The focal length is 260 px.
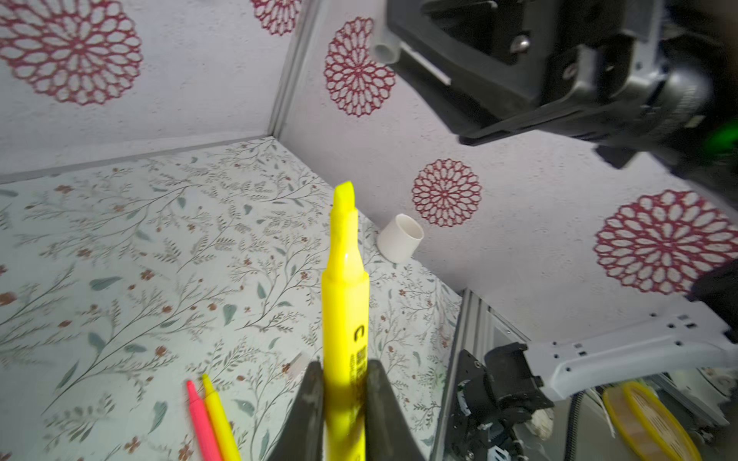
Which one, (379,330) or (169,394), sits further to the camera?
(379,330)

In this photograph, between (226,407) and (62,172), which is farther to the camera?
(62,172)

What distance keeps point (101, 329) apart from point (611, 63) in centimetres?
48.5

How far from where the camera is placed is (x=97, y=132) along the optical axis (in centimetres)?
46.9

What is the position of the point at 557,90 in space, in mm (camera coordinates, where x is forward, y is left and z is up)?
(113, -92, 56)

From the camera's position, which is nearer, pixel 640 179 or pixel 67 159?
pixel 67 159

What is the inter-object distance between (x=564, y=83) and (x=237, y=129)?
0.769 metres

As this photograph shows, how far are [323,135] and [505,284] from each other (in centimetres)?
64.2

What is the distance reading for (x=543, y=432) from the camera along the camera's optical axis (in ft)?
1.545

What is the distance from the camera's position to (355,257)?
76 millimetres

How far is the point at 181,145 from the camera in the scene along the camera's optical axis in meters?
0.605

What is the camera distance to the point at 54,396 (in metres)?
0.258

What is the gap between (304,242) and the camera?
56.0 centimetres

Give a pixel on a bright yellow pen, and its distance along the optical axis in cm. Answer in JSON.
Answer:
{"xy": [345, 319], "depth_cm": 7.6}

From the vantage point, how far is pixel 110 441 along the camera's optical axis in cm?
25.6

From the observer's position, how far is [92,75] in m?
0.415

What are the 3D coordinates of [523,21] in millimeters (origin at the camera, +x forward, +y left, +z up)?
(117, -80, 87)

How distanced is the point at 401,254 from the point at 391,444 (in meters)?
0.588
